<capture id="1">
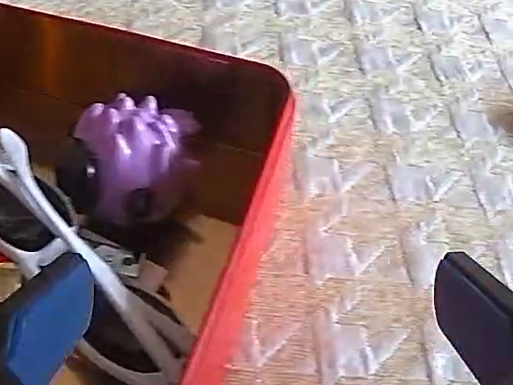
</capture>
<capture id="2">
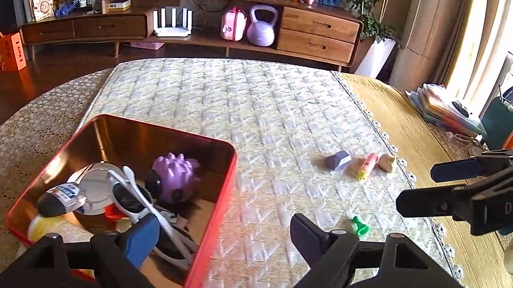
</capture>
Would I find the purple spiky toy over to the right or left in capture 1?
left
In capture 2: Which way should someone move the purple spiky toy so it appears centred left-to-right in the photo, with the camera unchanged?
right
